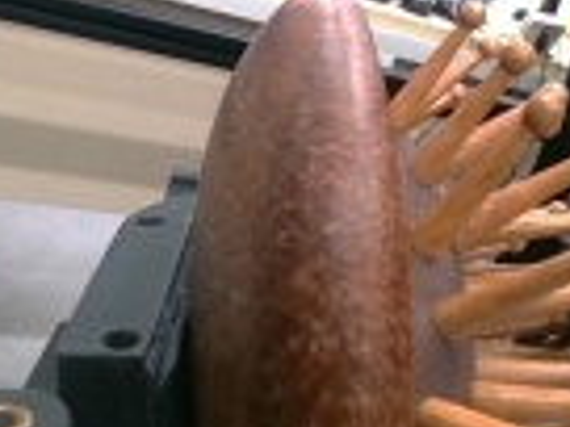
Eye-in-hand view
Operator: point <90, 98> vs the brush at <312, 387>, which is further away
Robot: Point <90, 98> lies farther out.
Operator: please estimate depth for point <475, 403>
A rough figure will do.
Robot: Maybe 93 mm.
Operator: For this image, determine the depth of point <270, 232>. A rough figure will do.
Robot: It's 76 mm away.
Operator: Is it the case that point <509, 295> lies farther from the camera than point <31, 43>? Yes or no?
Robot: No.
Operator: What's the z-distance of point <245, 311> from the camera? A rough figure will do.
Robot: About 75 mm from the camera.
Operator: Can you tell how far point <215, 353> is from the camera? A rough figure will do.
Robot: Approximately 78 mm.
Operator: how far apart the brush at <312, 387> and point <475, 403>
A rough figure will do.
Robot: About 29 mm.
